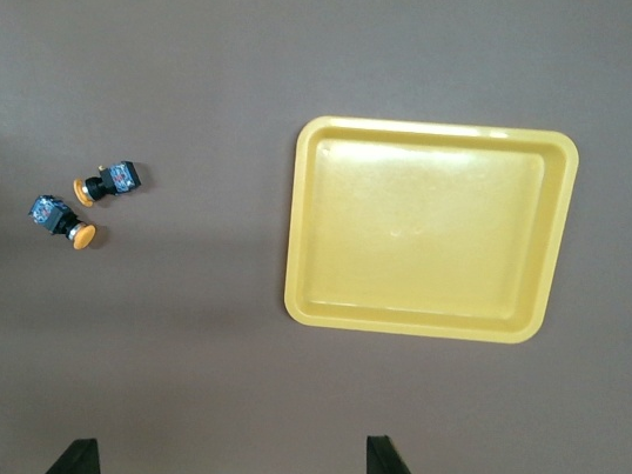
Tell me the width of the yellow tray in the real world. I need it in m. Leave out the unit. 0.333
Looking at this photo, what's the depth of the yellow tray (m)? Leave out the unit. 0.589
